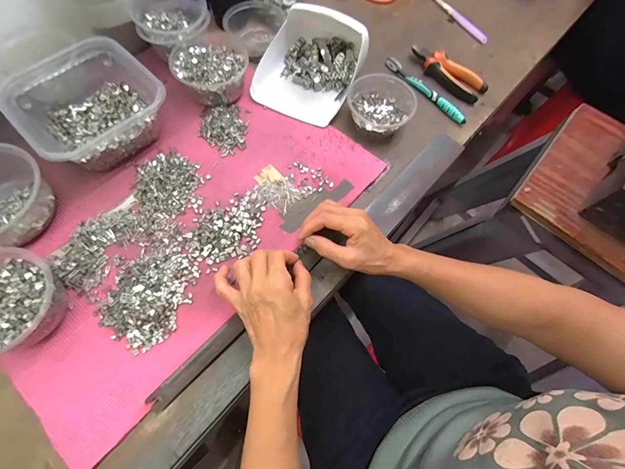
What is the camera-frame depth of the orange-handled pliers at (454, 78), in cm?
56.1
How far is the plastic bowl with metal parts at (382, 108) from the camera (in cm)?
49.9
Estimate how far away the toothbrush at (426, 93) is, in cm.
54.9
